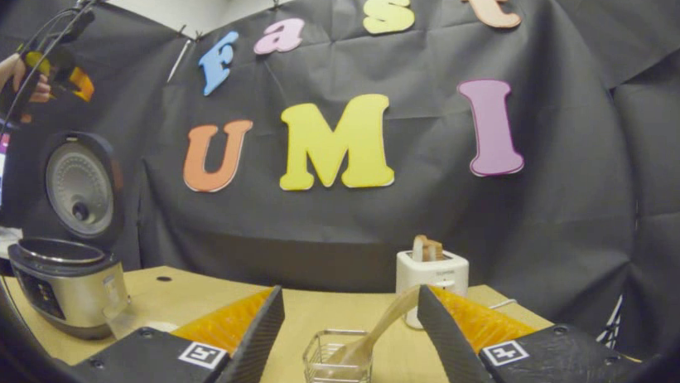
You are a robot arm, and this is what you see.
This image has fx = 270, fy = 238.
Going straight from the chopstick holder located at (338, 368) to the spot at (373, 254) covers 49.8 cm.
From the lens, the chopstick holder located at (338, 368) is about 25.7 cm away.
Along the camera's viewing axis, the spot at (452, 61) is 70.3 cm out.
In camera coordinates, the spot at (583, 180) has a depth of 53.4 cm.
